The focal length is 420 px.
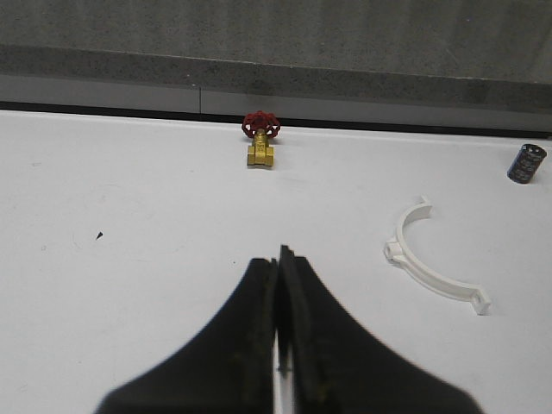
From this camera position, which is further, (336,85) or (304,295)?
(336,85)

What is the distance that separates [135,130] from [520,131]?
0.576 metres

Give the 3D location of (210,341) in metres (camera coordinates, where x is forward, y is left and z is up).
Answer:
(0.077, 0.012, -0.028)

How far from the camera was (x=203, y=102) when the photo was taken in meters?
0.604

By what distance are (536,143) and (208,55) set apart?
0.506m

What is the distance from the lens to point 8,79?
1.859 feet

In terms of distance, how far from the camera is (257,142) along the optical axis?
548 millimetres

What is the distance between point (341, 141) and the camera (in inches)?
24.05

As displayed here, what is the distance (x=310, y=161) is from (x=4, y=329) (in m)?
0.378

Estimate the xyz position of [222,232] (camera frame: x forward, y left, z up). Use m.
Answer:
(0.455, 0.058, -0.048)

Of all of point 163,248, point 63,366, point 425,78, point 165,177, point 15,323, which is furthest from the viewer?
point 425,78

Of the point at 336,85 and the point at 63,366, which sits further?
the point at 336,85

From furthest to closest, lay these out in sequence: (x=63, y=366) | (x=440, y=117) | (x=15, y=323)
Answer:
(x=440, y=117), (x=15, y=323), (x=63, y=366)

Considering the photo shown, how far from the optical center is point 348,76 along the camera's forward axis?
579mm

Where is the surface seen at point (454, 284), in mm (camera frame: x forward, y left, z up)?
(406, -170, -92)

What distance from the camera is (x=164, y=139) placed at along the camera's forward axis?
0.574 meters

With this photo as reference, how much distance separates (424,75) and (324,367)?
1.901 feet

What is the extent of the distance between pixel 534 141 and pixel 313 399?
28.20 inches

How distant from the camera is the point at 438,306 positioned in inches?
16.03

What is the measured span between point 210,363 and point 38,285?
0.381m

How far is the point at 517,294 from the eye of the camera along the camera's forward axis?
42.6 cm

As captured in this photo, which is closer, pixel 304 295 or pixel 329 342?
pixel 329 342

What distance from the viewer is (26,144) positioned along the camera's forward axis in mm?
536
